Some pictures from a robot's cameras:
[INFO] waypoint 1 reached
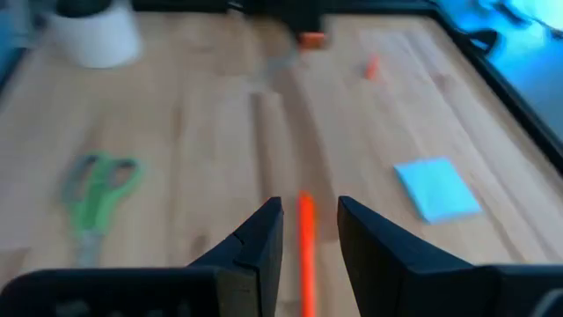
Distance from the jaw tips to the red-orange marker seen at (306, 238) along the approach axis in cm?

around 15.1 cm

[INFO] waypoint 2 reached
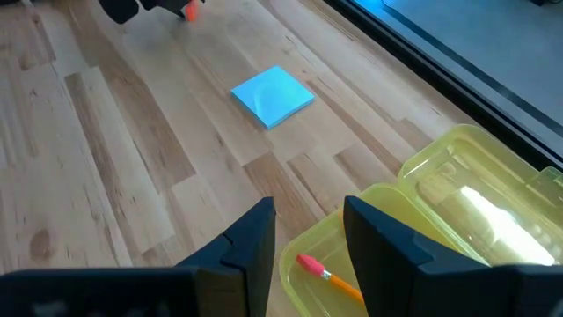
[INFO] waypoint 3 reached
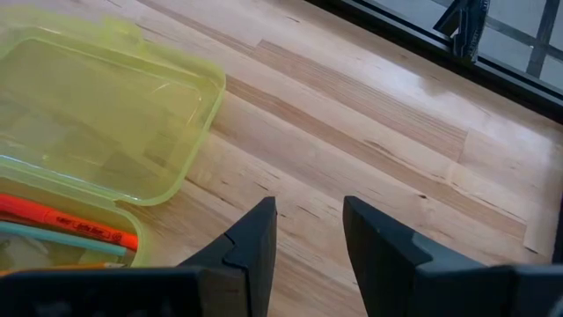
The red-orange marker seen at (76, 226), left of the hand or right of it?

left

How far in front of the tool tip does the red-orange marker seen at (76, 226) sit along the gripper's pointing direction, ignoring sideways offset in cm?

around 8.5 cm

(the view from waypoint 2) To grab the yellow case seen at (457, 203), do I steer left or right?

right

